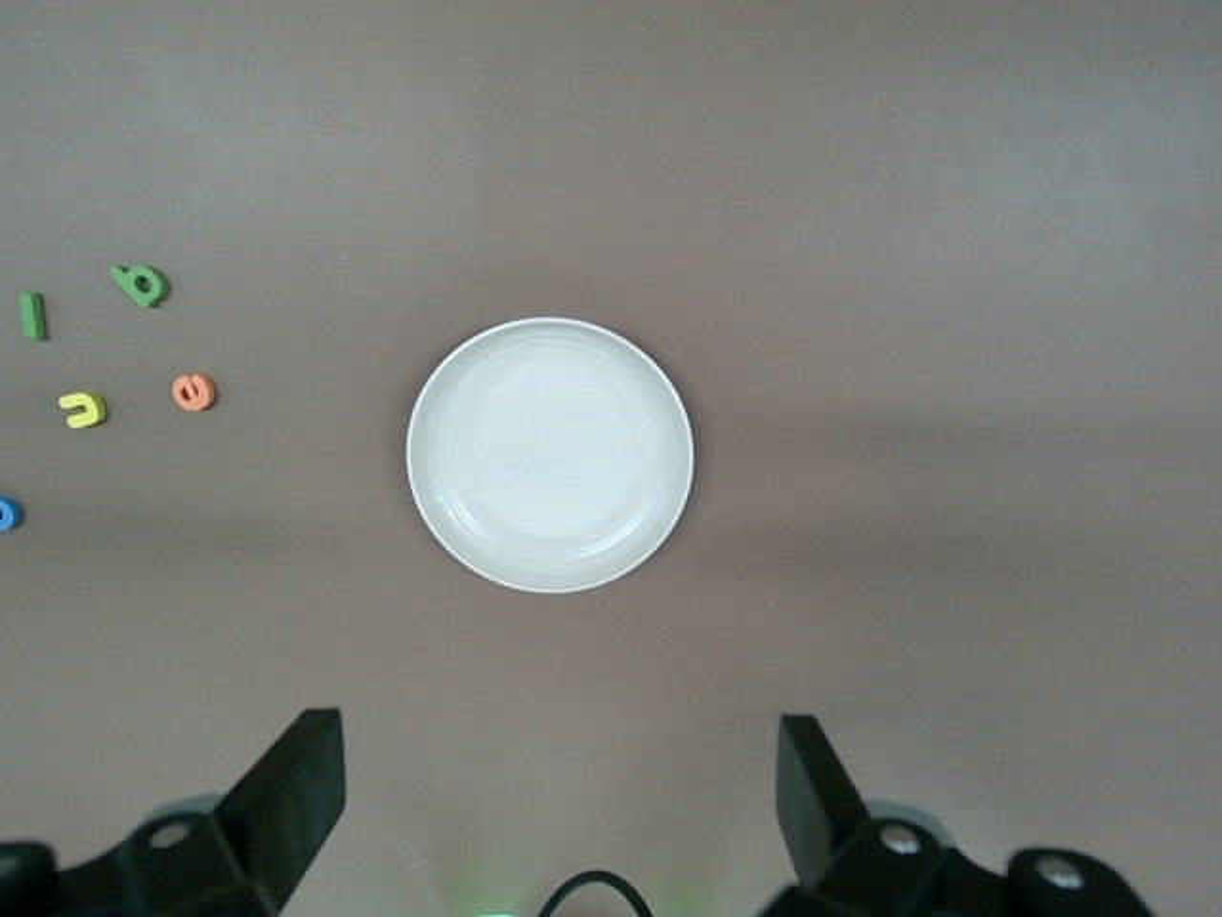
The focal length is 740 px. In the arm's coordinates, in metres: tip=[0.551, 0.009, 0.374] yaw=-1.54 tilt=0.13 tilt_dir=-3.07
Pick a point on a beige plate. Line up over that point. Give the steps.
Beige plate: at (550, 453)
Spot straight below the gripper: (592, 416)
Gap right in the picture ≈ -0.030 m
Gap up in the picture ≈ -0.027 m
Picture right, in the arm's axes = (cos(yaw), sin(yaw)) = (cos(-1.54), sin(-1.54)) = (0.031, -1.000)
Picture up, in the arm's axes = (-sin(yaw), cos(yaw)) = (1.000, 0.031)
Move = gap right × picture right + gap up × picture up = -0.030 × (0.031, -1.000) + (-0.027) × (1.000, 0.031) = (-0.028, 0.029) m
Goal = tip + move = (0.551, 0.009) + (-0.028, 0.029) = (0.523, 0.038) m
Distance to move = √((-0.028)² + 0.029²) = 0.040 m
Lined up to begin with (within 0.02 m)? 0.040 ≥ 0.02, so no
